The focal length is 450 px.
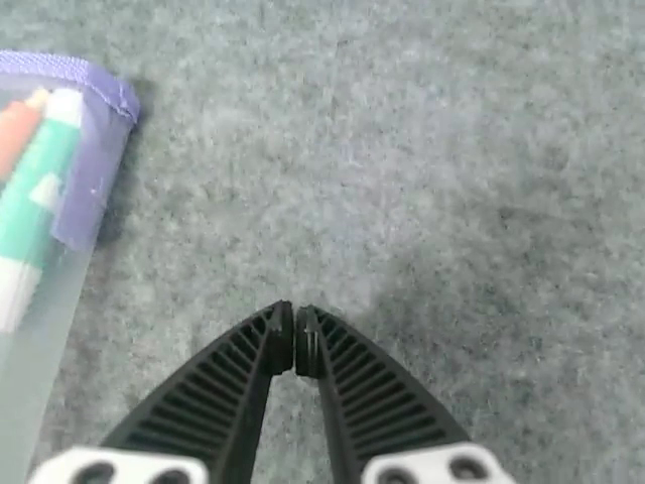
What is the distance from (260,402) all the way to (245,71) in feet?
0.43

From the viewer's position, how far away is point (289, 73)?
0.595ft

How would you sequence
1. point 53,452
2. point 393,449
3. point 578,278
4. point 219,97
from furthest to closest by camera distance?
point 219,97
point 578,278
point 53,452
point 393,449

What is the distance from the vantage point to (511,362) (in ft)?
0.48

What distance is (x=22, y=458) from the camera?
134 mm

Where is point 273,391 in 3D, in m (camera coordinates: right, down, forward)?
(-0.018, 0.046, 0.142)

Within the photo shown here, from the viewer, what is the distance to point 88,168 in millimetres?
153

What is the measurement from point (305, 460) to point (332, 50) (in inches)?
5.97

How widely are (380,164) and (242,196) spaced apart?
52 millimetres

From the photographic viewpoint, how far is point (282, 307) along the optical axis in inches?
4.98

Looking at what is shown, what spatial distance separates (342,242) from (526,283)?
0.07m

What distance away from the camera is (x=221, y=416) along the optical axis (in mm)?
89

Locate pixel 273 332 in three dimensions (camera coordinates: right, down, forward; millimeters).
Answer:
(-15, 23, 116)

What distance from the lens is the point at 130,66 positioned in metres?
0.18

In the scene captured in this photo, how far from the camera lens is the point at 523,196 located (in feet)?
0.55

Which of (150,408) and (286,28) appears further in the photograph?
(286,28)

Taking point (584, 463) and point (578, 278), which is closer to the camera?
point (584, 463)

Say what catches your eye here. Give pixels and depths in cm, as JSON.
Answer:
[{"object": "counter", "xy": [454, 150], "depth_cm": 17.3}]
